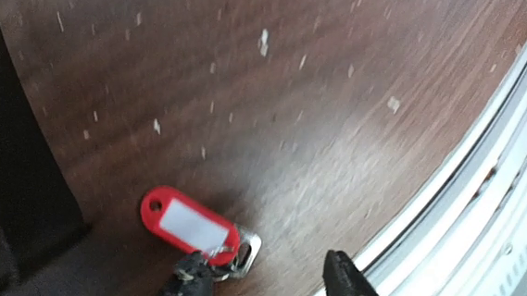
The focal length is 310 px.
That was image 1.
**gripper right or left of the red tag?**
right

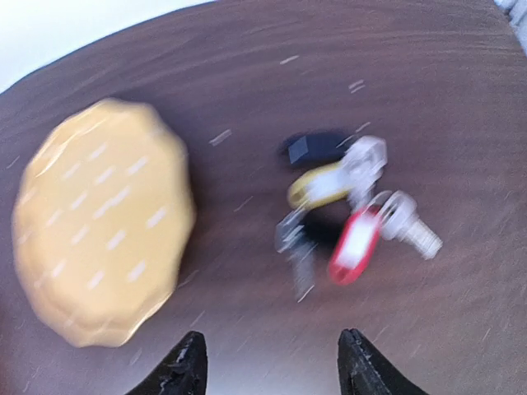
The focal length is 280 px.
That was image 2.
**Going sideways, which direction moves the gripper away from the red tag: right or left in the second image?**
left

